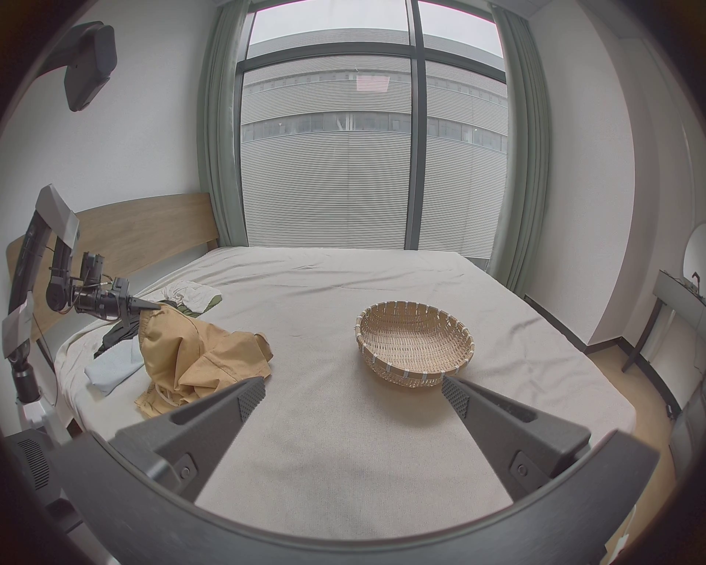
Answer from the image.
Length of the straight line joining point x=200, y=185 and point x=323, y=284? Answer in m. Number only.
1.443
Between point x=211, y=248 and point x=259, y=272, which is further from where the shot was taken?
point x=211, y=248
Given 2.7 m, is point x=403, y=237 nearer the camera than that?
Yes.
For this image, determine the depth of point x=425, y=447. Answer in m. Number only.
0.240
